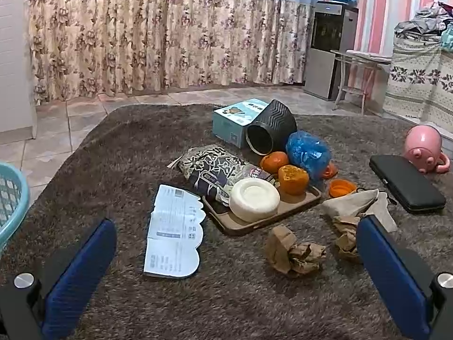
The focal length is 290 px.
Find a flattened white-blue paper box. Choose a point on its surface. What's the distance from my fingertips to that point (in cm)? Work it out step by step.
Where the fingertips would meet: pixel (233, 214), depth ≈ 13.1 cm
Flattened white-blue paper box: pixel (174, 231), depth ≈ 27.2 cm
Forward = object depth - fingertip depth = 27.2 - 13.1 = 14.1 cm
Right of the fingertips ≈ -5.8 cm
Down from the fingertips ≈ 5.6 cm
Straight-line distance = sqrt(forward^2 + right^2 + down^2) = sqrt(14.1^2 + (-5.8)^2 + 5.6^2) = 16.2 cm
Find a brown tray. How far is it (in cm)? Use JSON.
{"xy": [235, 222], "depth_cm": 32.1}
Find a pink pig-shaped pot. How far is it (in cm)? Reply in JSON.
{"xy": [424, 149], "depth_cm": 44.5}
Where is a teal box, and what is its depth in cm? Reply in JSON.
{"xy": [235, 121], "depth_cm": 48.0}
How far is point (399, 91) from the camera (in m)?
2.036
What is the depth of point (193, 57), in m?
2.569
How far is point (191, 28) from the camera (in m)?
2.431
